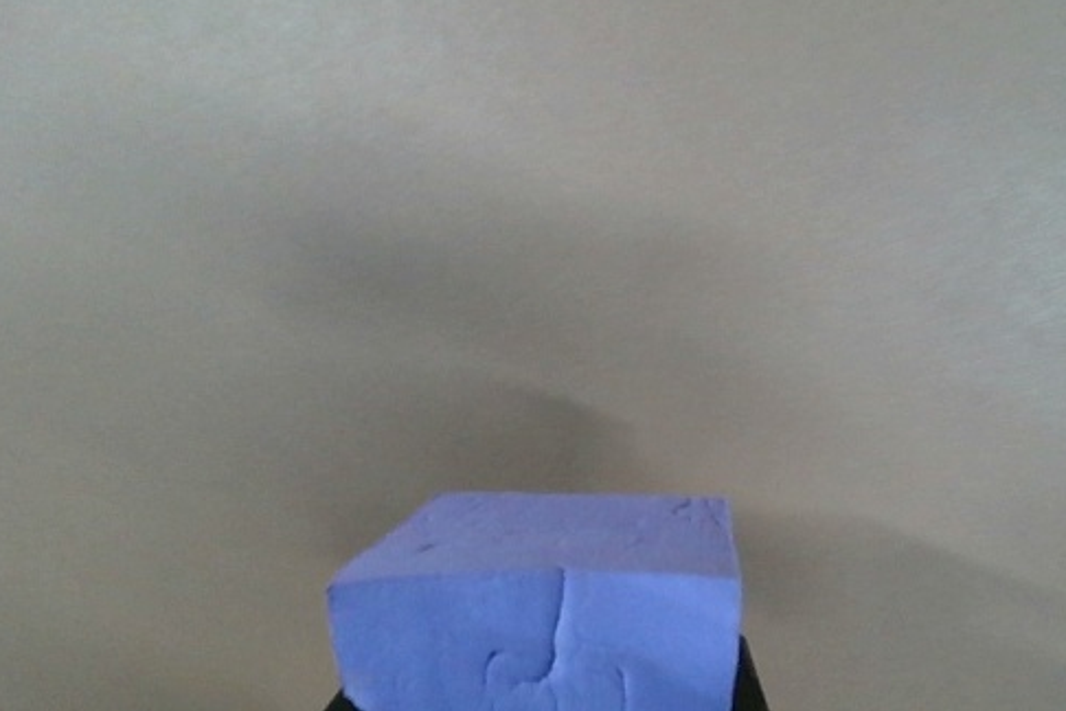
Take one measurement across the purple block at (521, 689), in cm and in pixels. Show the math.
Actual size ≈ 5.6 cm
Edge pixels: (345, 689), (731, 689)
Apparent size = 731 - 345 = 386 px
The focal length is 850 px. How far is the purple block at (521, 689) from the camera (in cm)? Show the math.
Depth = focal length × actual size / apparent size = 850 × 5.6 / 386 = 12.3 cm
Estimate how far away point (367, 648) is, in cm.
12.2
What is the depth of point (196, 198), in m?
0.274
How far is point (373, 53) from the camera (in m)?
0.256
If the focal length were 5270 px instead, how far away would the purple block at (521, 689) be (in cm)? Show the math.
Depth = focal length × actual size / apparent size = 5270 × 5.6 / 386 = 76.5 cm
